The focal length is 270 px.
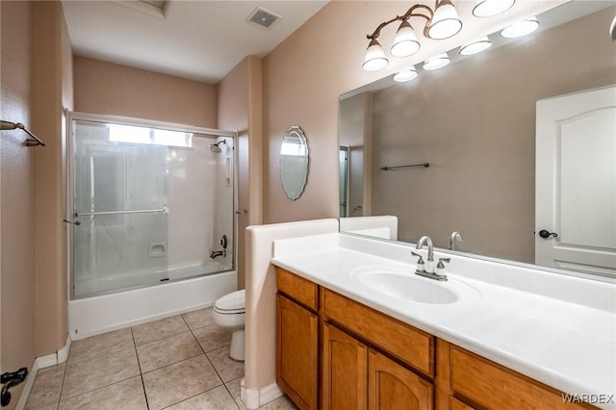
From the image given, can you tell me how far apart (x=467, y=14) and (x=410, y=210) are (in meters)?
0.97

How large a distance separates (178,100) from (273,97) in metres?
1.58

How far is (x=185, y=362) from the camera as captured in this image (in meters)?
1.95

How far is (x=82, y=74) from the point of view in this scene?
9.61 feet

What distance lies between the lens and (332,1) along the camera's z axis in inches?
79.0

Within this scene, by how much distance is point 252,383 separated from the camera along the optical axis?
1561mm

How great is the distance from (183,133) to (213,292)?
1817 mm

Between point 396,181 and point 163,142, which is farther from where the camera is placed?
point 163,142

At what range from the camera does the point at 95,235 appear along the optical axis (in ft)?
8.78

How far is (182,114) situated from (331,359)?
348 cm

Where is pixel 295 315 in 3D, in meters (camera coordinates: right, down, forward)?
(-0.06, 0.58, 1.44)

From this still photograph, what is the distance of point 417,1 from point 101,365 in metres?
3.06

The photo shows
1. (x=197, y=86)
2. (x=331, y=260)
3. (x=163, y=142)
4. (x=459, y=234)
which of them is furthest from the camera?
(x=197, y=86)

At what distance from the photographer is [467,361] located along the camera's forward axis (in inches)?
29.3

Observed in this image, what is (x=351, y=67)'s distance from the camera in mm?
1857

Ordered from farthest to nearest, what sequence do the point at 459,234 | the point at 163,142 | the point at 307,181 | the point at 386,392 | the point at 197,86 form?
the point at 197,86 → the point at 163,142 → the point at 307,181 → the point at 459,234 → the point at 386,392

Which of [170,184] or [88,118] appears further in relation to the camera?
[170,184]

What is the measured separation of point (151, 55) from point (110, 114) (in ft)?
2.75

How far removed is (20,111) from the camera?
63.3 inches

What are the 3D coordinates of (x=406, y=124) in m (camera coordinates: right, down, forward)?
(0.57, -0.46, 1.56)

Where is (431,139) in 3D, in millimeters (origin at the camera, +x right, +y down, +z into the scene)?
(655, -349, 1438)

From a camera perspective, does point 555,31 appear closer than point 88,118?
Yes

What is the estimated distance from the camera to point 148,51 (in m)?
2.80
